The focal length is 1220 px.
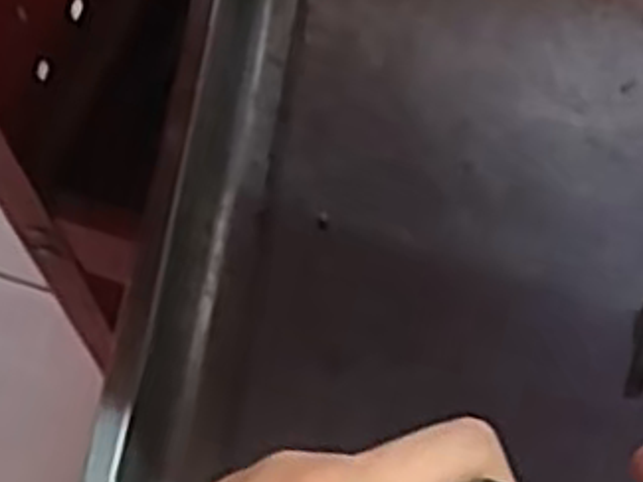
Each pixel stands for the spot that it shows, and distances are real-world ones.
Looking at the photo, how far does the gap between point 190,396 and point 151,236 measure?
0.07 meters

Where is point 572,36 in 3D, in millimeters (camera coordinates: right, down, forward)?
(121, -98, 593)

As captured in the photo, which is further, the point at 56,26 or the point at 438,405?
the point at 56,26

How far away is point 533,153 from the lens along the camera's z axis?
1.854ft

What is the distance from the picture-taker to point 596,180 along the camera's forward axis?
0.56 meters

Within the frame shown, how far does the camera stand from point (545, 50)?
0.59m

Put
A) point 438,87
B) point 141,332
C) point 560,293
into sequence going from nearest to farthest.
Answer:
point 141,332, point 560,293, point 438,87

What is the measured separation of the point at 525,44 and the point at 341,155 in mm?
108

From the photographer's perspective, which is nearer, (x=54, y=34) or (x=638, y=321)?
(x=638, y=321)

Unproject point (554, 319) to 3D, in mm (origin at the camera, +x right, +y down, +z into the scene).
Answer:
(100, 33, 519)

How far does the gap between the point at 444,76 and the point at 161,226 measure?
6.65 inches

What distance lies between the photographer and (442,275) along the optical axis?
535mm

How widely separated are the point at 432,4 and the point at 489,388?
206 mm

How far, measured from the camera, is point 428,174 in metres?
0.56

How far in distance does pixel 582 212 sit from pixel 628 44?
9.5cm

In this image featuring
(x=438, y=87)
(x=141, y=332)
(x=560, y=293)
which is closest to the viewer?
(x=141, y=332)

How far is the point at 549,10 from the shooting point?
602 millimetres

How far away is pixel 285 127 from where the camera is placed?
0.57 metres

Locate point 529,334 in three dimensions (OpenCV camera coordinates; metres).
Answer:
(0.088, 0.040, 0.515)

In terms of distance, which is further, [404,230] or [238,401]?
[404,230]

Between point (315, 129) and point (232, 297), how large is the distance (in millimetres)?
98

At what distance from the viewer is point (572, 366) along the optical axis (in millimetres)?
504

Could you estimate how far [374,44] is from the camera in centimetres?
59.7
